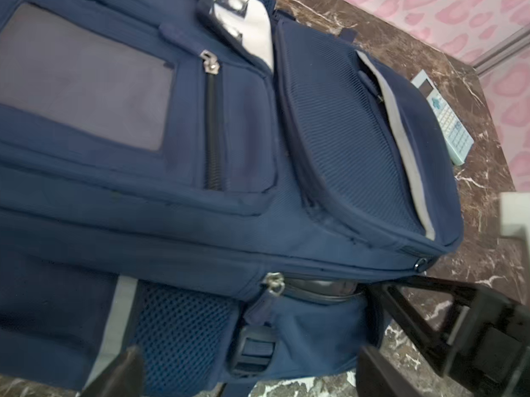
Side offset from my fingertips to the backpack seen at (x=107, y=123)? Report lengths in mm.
72mm to the left, approximately.
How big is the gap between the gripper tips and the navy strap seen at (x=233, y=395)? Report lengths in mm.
Close to 170mm.
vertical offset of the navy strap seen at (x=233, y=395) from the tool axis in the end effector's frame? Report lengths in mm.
Move 151mm down.
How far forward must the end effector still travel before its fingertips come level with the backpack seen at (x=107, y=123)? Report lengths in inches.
That'd be 3in.
